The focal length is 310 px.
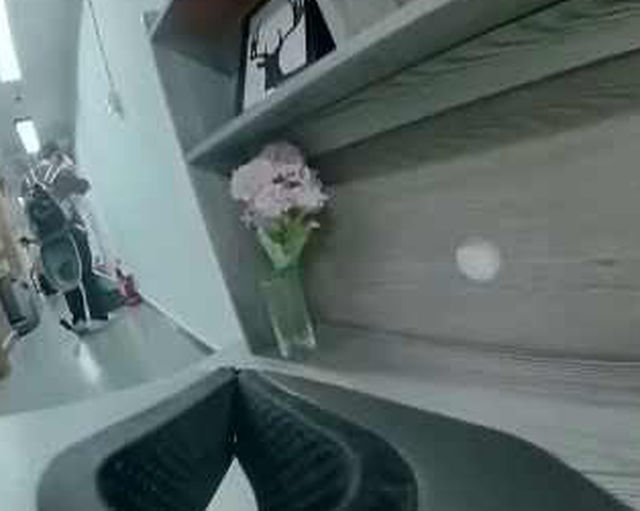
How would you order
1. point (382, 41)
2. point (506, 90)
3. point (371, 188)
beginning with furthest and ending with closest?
point (371, 188) > point (506, 90) > point (382, 41)

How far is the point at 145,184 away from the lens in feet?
3.946

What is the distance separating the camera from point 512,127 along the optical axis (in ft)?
0.889

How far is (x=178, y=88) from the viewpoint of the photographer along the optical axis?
0.403 metres

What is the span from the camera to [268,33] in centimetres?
34.3

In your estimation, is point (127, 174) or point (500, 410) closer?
point (500, 410)

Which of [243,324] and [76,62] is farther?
[76,62]

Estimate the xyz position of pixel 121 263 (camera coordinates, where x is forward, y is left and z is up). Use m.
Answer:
(2.503, 1.841, -0.117)

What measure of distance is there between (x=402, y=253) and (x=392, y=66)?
233 mm

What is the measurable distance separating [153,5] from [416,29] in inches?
35.60

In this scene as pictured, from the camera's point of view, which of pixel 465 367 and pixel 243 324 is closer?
pixel 465 367

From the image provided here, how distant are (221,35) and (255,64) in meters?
0.148

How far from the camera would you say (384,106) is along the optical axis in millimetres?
324

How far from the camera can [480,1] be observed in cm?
15.6

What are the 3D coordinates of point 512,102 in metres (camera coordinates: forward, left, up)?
(0.260, -0.187, 0.135)

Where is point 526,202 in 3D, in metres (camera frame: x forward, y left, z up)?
(0.293, -0.208, 0.047)

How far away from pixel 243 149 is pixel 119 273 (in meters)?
2.696

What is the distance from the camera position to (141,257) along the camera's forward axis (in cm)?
179.8

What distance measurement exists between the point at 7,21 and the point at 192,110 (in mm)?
2036

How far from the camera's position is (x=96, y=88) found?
1.340 meters

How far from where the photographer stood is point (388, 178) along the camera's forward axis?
0.382 metres

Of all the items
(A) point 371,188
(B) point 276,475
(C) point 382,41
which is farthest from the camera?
(A) point 371,188

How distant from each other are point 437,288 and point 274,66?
34.1 centimetres
